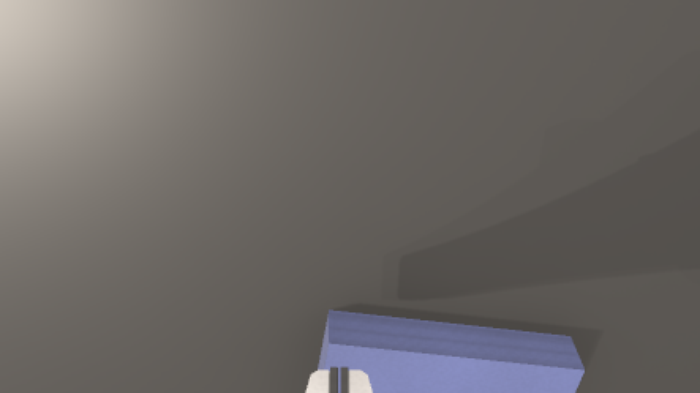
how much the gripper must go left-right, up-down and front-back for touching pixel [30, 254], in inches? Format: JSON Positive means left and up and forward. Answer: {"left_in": 2.3, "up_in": 0.4, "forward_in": 0.9}
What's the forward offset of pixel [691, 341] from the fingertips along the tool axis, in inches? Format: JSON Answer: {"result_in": 1.0}
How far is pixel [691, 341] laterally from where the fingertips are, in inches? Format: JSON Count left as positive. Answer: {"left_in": -2.9}
